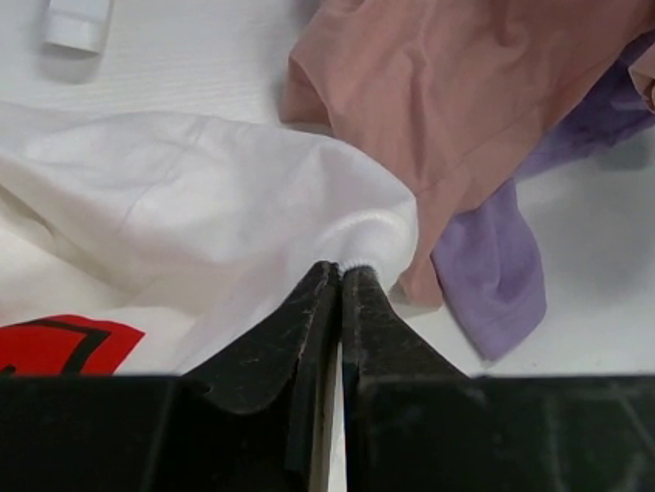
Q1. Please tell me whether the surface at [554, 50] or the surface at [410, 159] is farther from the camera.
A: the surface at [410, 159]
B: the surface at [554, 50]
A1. B

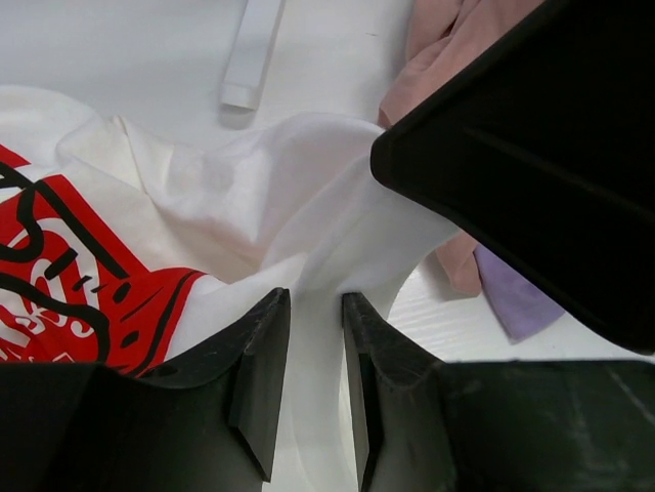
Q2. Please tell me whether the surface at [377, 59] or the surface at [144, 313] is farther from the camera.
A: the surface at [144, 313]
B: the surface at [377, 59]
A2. B

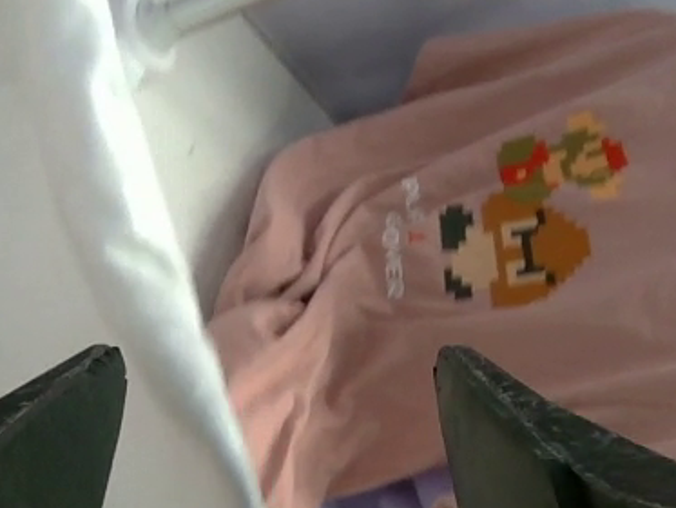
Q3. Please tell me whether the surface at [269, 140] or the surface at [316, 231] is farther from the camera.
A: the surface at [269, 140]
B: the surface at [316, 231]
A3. A

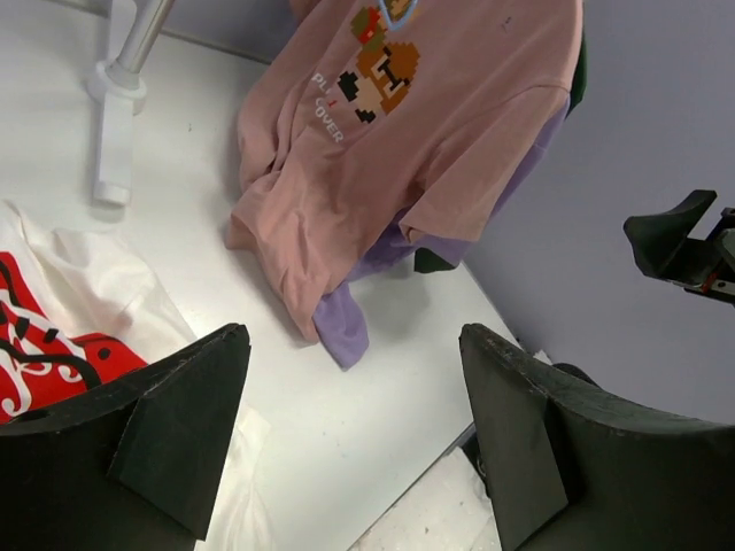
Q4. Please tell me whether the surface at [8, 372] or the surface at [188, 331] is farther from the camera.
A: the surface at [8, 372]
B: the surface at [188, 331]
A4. B

